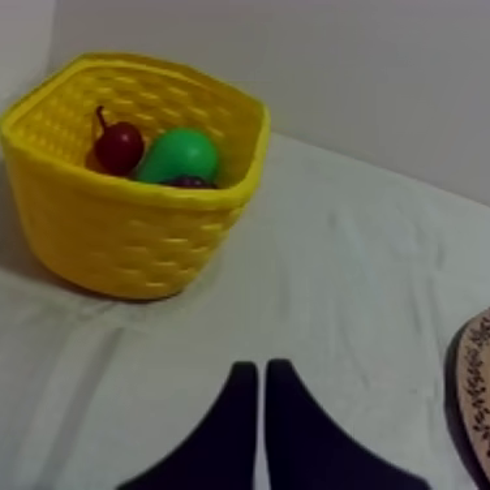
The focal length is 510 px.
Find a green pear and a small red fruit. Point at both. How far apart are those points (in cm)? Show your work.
Green pear: at (181, 154), depth: about 41.7 cm
Small red fruit: at (120, 147), depth: about 43.9 cm
Difference in the image plane: about 6.1 cm
Depth difference = 43.9 - 41.7 = 2.2 cm
Distance = sqrt(difference in the image plane^2 + depth difference^2) = sqrt(6.1^2 + 2.2^2) = 6.5 cm
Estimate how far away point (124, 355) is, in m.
0.321
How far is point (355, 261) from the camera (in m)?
0.473
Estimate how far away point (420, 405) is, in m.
0.346
